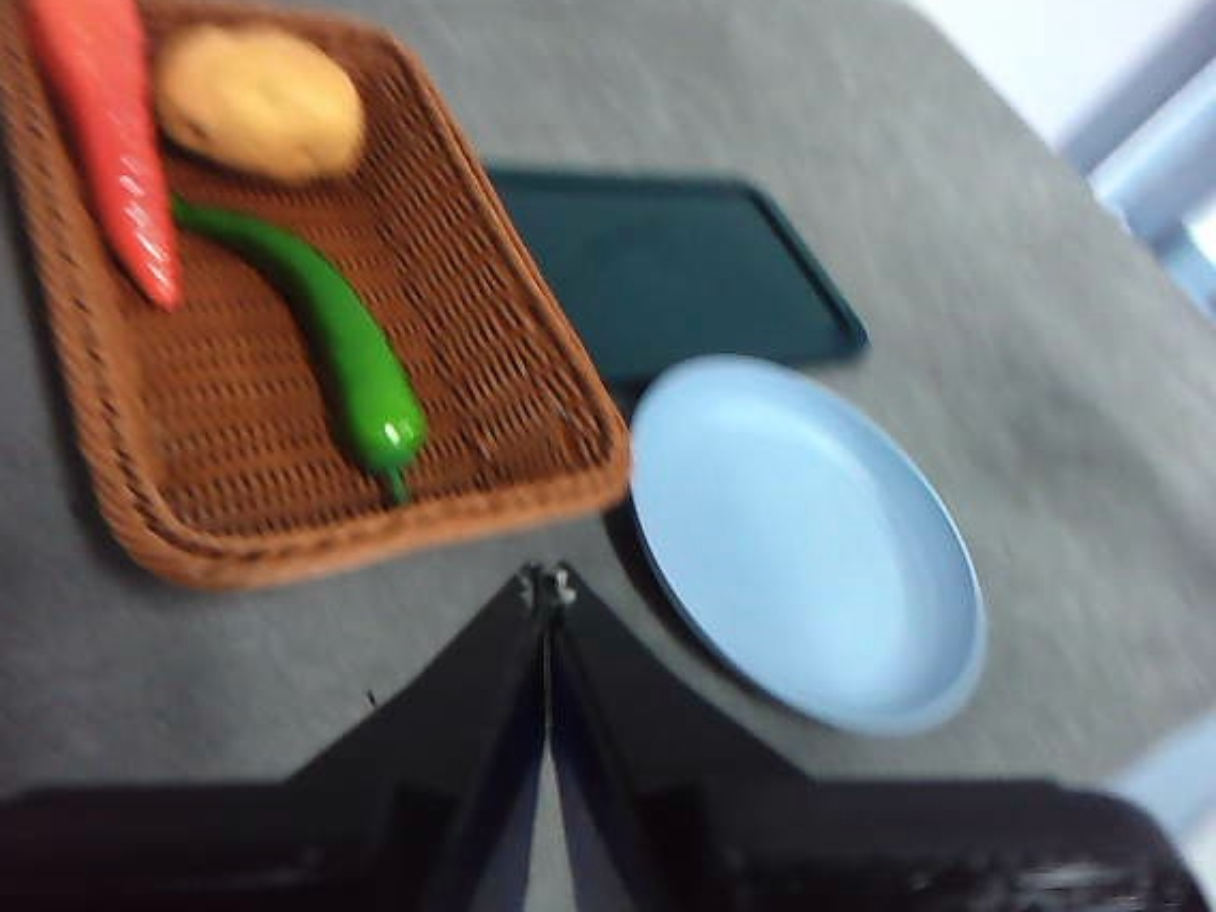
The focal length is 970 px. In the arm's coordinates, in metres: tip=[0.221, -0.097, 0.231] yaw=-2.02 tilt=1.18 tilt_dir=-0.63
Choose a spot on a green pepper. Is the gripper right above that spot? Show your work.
Green pepper: pixel (322, 330)
Spot straight below the gripper: below the image
Gap right in the image ≈ -0.024 m
Gap up in the image ≈ 0.230 m
Image right, in the arm's axes = (cos(yaw), sin(yaw)) = (cos(-2.02), sin(-2.02)) = (-0.434, -0.901)
Image up, in the arm's axes = (-sin(yaw), cos(yaw)) = (0.901, -0.434)
Move = gap right * image right + gap up * image up = -0.024 * (-0.434, -0.901) + 0.230 * (0.901, -0.434) = (0.218, -0.078) m
New position = tip + move = (0.221, -0.097) + (0.218, -0.078) = (0.439, -0.175) m
Distance to move = sqrt(0.218^2 + (-0.078)^2) = 0.232 m
Lined up (within 0.02 m)? 0.232 >= 0.02, so no
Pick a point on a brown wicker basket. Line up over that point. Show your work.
Brown wicker basket: pixel (489, 335)
Spot straight below the gripper: below the image
Gap right in the image ≈ 0.046 m
Gap up in the image ≈ 0.259 m
Image right, in the arm's axes = (cos(yaw), sin(yaw)) = (cos(-2.02), sin(-2.02)) = (-0.434, -0.901)
Image up, in the arm's axes = (-sin(yaw), cos(yaw)) = (0.901, -0.434)
Move = gap right * image right + gap up * image up = 0.046 * (-0.434, -0.901) + 0.259 * (0.901, -0.434) = (0.213, -0.154) m
New position = tip + move = (0.221, -0.097) + (0.213, -0.154) = (0.434, -0.251) m
Distance to move = sqrt(0.213^2 + (-0.154)^2) = 0.263 m
Lined up before the move (within 0.02 m)? 0.263 >= 0.02, so no
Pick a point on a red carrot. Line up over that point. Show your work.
Red carrot: pixel (103, 88)
Spot straight below the gripper: below the image
Gap right in the image ≈ -0.127 m
Gap up in the image ≈ 0.282 m
Image right, in the arm's axes = (cos(yaw), sin(yaw)) = (cos(-2.02), sin(-2.02)) = (-0.434, -0.901)
Image up, in the arm's axes = (-sin(yaw), cos(yaw)) = (0.901, -0.434)
Move = gap right * image right + gap up * image up = -0.127 * (-0.434, -0.901) + 0.282 * (0.901, -0.434) = (0.309, -0.008) m
New position = tip + move = (0.221, -0.097) + (0.309, -0.008) = (0.530, -0.105) m
Distance to move = sqrt(0.309^2 + (-0.008)^2) = 0.309 m
Lined up before the move (within 0.02 m)? 0.309 >= 0.02, so no
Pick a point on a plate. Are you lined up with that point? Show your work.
Plate: pixel (806, 536)
Spot straight below the gripper: below the image
Gap right in the image ≈ 0.233 m
Gap up in the image ≈ 0.231 m
Image right, in the arm's axes = (cos(yaw), sin(yaw)) = (cos(-2.02), sin(-2.02)) = (-0.434, -0.901)
Image up, in the arm's axes = (-sin(yaw), cos(yaw)) = (0.901, -0.434)
Move = gap right * image right + gap up * image up = 0.233 * (-0.434, -0.901) + 0.231 * (0.901, -0.434) = (0.107, -0.310) m
New position = tip + move = (0.221, -0.097) + (0.107, -0.310) = (0.328, -0.407) m
Distance to move = sqrt(0.107^2 + (-0.310)^2) = 0.328 m
Lined up (within 0.02 m)? 0.328 >= 0.02, so no
